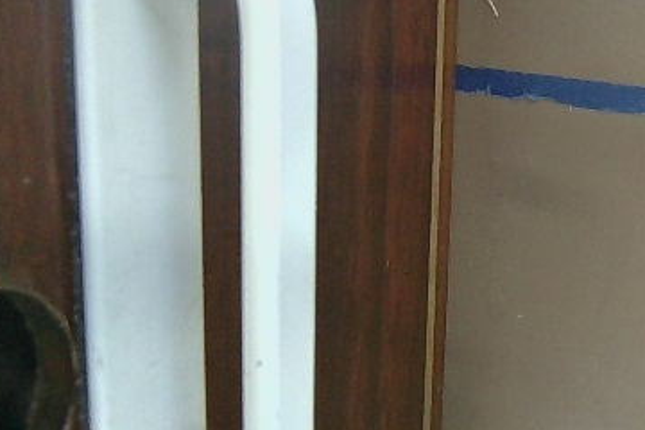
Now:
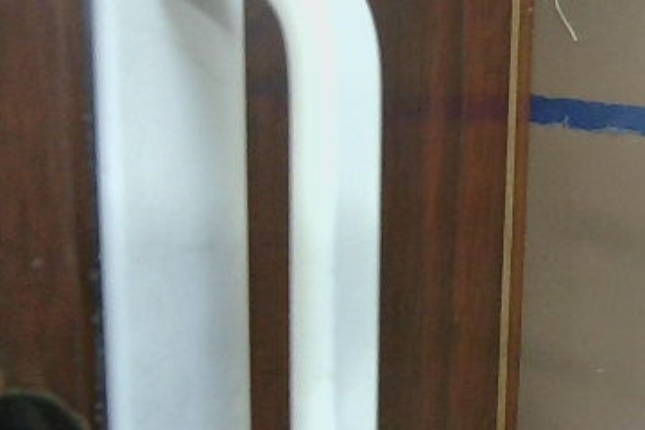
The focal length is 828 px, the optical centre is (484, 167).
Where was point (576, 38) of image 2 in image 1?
[497, 13]
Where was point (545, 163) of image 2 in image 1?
[470, 128]
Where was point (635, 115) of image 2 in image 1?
[549, 84]
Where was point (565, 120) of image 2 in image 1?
[487, 89]
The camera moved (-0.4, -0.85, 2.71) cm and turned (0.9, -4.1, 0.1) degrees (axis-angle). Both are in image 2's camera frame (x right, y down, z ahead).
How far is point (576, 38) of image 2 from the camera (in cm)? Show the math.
In image 1: (497, 13)
Lens distortion: small
Without the rotation = (497, 13) rotated by (-0.9, 4.1, -0.1) degrees = (556, 26)
Parallax in x = 556 − 576 = -20 px
Pixels from centre = 556 − 484 = 72 px
Depth = (focal length × move right − pixels from centre × move ahead) / parallax = (828 × (-0.4) − 72 × 2.71) / (-20) = (-331.2 − 195.12) / (-20) = -526.32 / (-20) = 26.3 cm
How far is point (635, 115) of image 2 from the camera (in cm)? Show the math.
In image 1: (549, 84)
Lens distortion: small
Without the rotation = (549, 84) rotated by (-0.9, 4.1, -0.1) degrees = (609, 96)
Parallax in x = 609 − 635 = -26 px
Pixels from centre = 609 − 484 = 125 px
Depth = (focal length × move right − pixels from centre × move ahead) / parallax = (828 × (-0.4) − 125 × 2.71) / (-26) = (-331.2 − 338.75) / (-26) = -669.95 / (-26) = 25.8 cm
